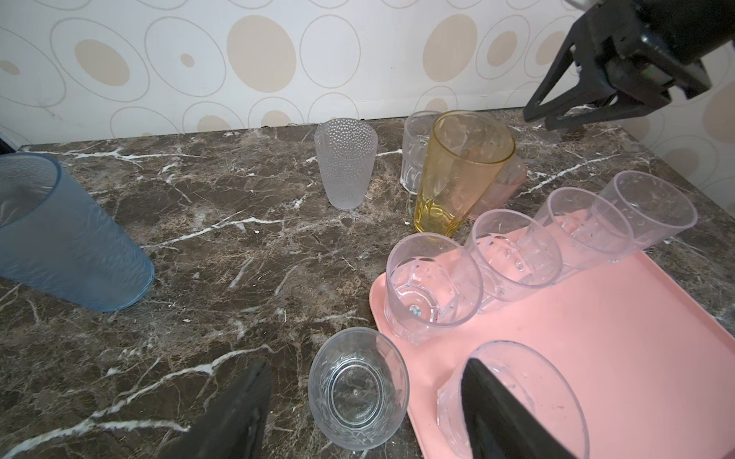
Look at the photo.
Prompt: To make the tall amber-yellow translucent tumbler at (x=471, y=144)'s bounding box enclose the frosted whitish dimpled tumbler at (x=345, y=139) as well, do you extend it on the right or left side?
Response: left

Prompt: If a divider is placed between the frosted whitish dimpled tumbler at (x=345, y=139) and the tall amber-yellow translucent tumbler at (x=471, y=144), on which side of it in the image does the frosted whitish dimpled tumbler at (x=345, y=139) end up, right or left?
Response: left

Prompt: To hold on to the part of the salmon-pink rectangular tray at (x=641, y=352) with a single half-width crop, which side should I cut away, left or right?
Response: left

